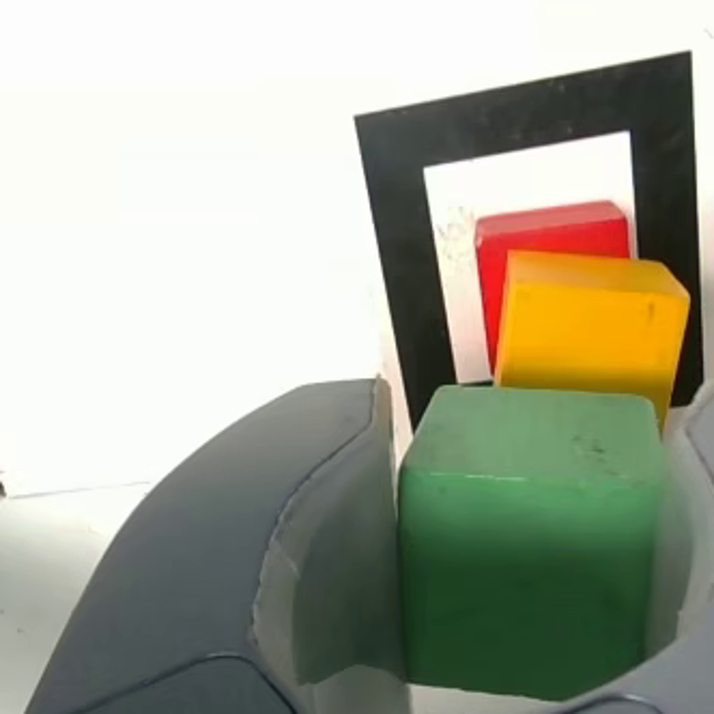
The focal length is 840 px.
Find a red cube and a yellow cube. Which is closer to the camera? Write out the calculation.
Red cube: at (594, 229), depth: about 22.0 cm
Yellow cube: at (594, 323), depth: about 18.7 cm
Compare the depths: 18.7 < 22.0
Answer: yellow cube
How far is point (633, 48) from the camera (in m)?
0.235
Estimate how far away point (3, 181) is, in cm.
27.2
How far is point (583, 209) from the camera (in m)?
0.242
